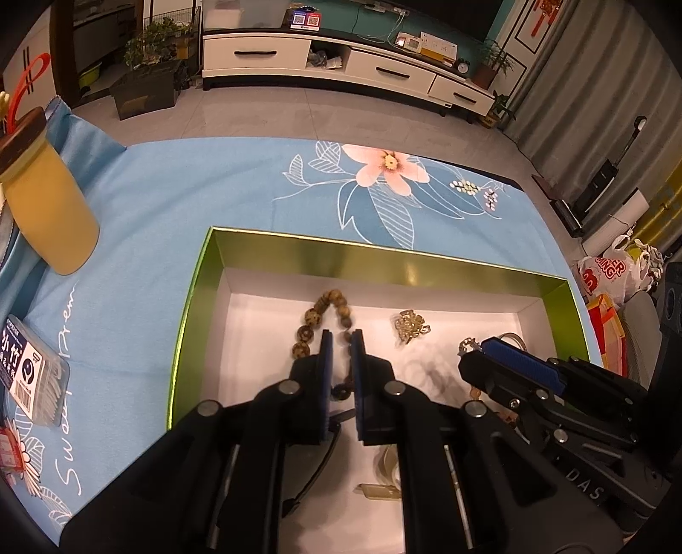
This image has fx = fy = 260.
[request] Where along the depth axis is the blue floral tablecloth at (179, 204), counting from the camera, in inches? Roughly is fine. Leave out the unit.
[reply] 8
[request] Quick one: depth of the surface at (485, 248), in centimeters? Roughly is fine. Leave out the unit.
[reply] 26
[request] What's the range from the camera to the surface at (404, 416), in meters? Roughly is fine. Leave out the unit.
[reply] 0.06
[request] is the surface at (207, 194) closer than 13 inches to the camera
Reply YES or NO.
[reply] YES
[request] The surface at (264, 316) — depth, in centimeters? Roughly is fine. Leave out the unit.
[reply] 17
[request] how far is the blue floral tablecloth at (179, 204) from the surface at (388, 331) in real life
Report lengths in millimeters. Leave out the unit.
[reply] 208
